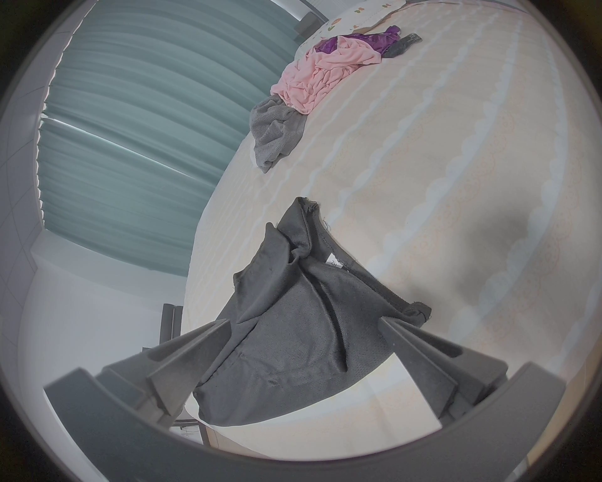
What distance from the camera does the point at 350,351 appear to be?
0.357 feet

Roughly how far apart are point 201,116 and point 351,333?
1663mm

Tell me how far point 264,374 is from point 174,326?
243.8 centimetres

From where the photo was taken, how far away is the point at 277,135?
1.041 feet

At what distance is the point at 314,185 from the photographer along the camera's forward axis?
22.1 centimetres

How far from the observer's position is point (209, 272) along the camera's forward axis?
50.8 centimetres

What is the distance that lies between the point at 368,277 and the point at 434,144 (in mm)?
138

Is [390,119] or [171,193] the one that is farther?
[171,193]

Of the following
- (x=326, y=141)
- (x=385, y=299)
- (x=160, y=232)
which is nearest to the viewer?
(x=385, y=299)

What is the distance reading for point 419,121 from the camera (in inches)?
4.88

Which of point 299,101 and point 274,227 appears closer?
point 274,227

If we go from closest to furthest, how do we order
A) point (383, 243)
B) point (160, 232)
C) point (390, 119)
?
point (383, 243) → point (390, 119) → point (160, 232)

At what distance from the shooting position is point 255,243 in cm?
30.3

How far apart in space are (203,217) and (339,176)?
1.268m

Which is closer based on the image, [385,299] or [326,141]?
[385,299]

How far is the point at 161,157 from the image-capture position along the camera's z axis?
108.0 centimetres

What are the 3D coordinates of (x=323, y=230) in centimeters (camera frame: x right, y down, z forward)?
(2.5, -1.2, 18.1)

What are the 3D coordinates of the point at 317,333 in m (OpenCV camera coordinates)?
(0.015, 0.083, 0.135)

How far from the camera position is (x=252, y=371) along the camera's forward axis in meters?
0.180

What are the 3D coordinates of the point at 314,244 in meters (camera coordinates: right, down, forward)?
(0.015, 0.004, 0.177)

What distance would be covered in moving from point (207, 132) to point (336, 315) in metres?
1.640

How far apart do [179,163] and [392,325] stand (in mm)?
1791

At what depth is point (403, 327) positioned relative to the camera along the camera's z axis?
70 mm
